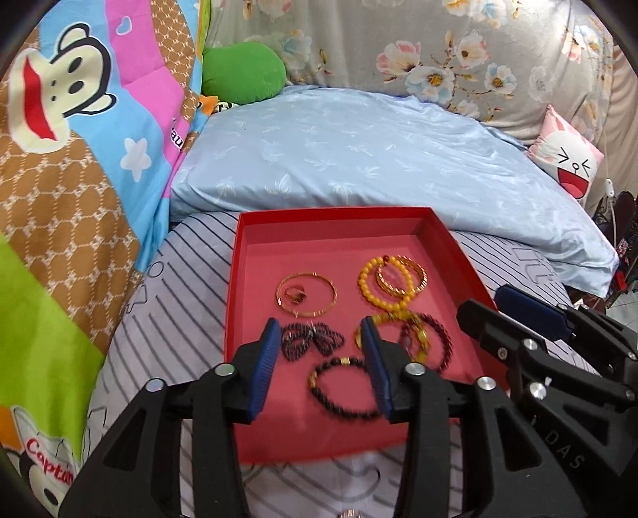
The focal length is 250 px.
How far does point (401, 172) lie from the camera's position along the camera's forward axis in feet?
1.272

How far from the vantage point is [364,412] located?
0.170 meters

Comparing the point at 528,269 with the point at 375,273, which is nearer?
the point at 375,273

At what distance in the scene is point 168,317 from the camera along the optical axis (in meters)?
0.217

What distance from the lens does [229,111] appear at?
0.618 m

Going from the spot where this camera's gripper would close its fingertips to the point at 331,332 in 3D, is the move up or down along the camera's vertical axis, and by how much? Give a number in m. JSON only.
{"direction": "down", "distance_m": 0.031}

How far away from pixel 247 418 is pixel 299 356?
14.6 centimetres

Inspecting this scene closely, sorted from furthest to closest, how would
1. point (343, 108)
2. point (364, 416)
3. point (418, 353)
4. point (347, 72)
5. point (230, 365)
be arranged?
point (347, 72) > point (343, 108) > point (418, 353) > point (364, 416) > point (230, 365)

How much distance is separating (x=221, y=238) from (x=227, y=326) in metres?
0.162

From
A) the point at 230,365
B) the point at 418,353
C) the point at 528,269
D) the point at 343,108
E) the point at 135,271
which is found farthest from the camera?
the point at 343,108

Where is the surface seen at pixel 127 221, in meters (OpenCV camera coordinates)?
(-0.236, -0.046, 0.232)

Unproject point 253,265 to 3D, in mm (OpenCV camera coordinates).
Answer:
(-74, 7, 272)

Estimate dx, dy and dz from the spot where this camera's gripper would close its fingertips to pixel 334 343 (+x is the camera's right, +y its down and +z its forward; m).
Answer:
(0.014, 0.041, 0.079)

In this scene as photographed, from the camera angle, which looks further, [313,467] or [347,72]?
[347,72]

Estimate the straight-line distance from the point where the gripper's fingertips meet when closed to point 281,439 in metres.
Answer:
0.113

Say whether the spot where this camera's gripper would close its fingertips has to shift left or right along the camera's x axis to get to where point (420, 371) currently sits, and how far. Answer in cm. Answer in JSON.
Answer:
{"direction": "right", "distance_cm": 3.5}

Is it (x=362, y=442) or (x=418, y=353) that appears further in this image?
(x=418, y=353)

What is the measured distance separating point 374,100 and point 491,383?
3.195 ft

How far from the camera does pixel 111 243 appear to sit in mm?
200

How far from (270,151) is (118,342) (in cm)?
37.0

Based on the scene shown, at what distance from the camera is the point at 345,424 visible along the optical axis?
16.5cm

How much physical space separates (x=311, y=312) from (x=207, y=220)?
0.206 metres

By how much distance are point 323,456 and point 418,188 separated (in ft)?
1.230

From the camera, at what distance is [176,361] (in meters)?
0.187

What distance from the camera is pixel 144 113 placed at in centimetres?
24.5

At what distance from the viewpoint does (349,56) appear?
72.3 centimetres

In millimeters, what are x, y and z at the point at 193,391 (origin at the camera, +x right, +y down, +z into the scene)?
(-43, 46, 68)
